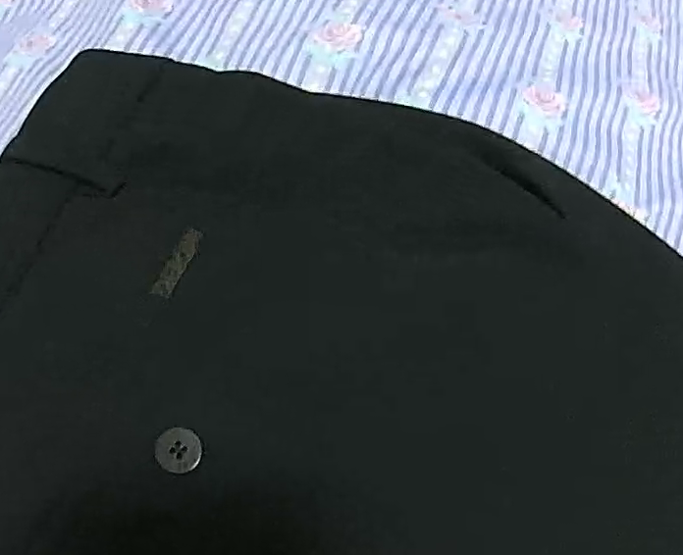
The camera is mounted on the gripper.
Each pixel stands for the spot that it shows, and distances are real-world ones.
Between the point at [78, 549] and the point at [7, 479], the distance is 0.033 metres.
From the viewpoint of this photo, the point at [110, 61] is 0.230 metres away.
When the point at [7, 479] and the point at [456, 44] are compared by distance to the camera, the closer is the point at [7, 479].
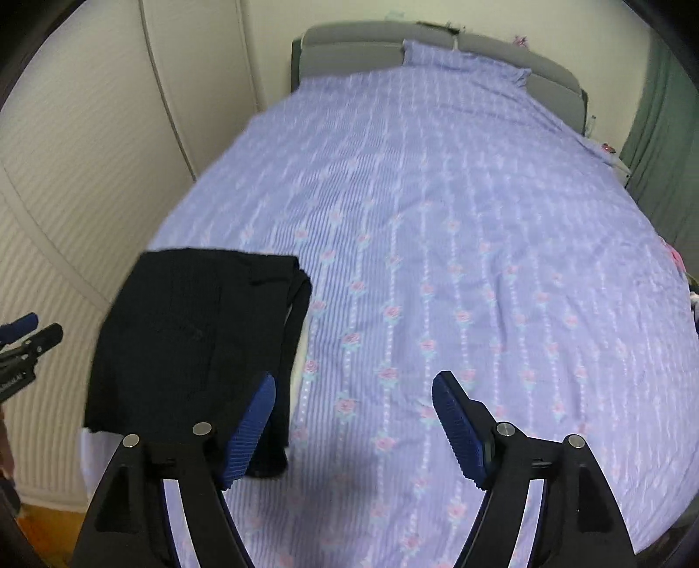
Between the point at [416, 142] and the point at [439, 491], the distance is 0.656 metres.
From the viewpoint of this photo, the point at [193, 418] is 0.207 metres away.
When the point at [171, 253] and the point at [416, 142] are compared by distance to the camera, the closer is the point at [171, 253].
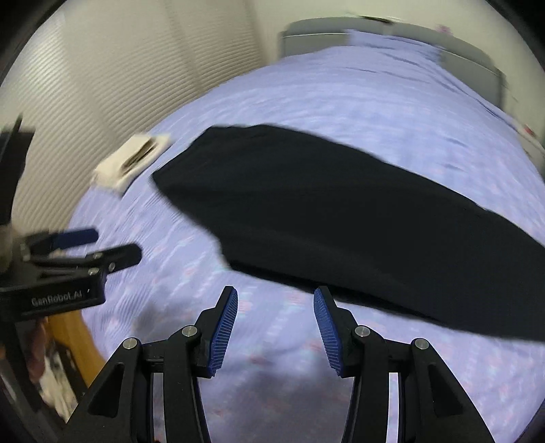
Between the point at [350, 76] and the point at [371, 198], the distance is 0.746 metres.
From the viewpoint of this photo, the point at [190, 109] is 0.730 metres away.
When the point at [212, 319] and the point at [251, 377] are compared by distance to the camera, the closer is the point at [212, 319].
